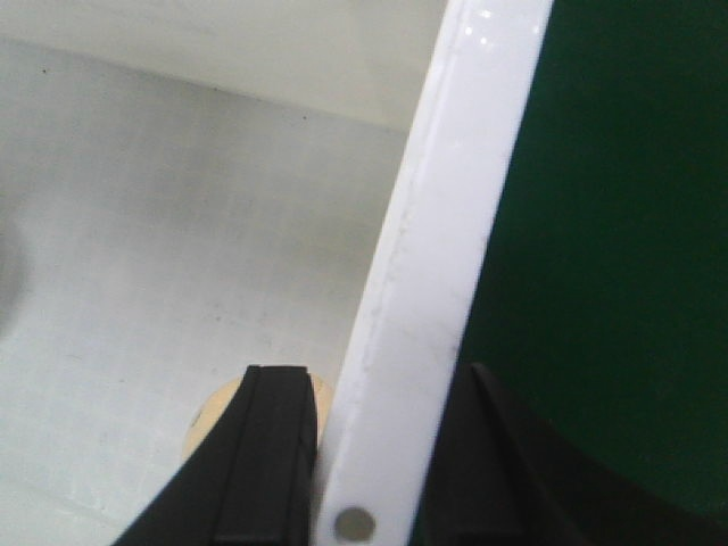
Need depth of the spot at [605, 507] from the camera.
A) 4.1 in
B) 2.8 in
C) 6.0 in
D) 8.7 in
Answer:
B
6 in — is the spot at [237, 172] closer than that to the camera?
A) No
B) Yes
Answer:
A
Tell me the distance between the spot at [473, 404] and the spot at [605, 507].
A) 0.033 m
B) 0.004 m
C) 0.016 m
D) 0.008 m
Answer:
A
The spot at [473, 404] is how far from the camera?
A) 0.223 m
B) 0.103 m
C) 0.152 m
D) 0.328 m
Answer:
B
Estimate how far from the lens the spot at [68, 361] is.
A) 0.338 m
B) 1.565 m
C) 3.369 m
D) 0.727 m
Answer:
A
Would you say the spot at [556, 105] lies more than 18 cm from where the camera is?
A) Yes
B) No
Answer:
A
